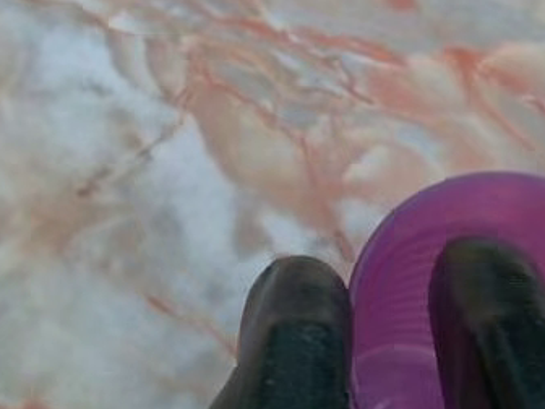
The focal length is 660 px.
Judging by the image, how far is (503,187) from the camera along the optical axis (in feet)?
0.414

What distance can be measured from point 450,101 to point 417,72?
0.018m

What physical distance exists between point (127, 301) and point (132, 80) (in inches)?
3.31

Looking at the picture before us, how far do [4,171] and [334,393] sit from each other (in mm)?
176

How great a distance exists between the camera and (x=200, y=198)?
0.219 m

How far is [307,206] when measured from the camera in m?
0.222

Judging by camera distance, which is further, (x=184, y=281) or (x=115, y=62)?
(x=115, y=62)

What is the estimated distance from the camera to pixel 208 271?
206 millimetres

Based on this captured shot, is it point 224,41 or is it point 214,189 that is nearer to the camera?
point 214,189

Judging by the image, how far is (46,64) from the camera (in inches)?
9.46

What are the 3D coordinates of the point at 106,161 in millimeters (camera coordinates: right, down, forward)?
(-54, -14, 222)

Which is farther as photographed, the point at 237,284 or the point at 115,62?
the point at 115,62

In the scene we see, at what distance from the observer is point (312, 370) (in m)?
0.069

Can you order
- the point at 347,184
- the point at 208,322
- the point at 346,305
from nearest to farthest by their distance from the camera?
the point at 346,305, the point at 208,322, the point at 347,184

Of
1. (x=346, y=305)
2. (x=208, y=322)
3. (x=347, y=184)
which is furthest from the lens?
(x=347, y=184)

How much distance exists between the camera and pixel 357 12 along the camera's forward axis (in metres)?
0.276

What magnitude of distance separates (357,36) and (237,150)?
0.253ft

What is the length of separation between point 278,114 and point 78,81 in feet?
0.227

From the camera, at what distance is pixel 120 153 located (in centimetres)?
22.5

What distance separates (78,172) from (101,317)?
5.0 cm

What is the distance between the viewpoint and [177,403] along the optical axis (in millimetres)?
184

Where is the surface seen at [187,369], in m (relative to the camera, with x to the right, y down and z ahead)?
(-0.024, 0.047, 0.189)

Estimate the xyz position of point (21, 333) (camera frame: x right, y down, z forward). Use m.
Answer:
(-0.069, 0.036, 0.190)
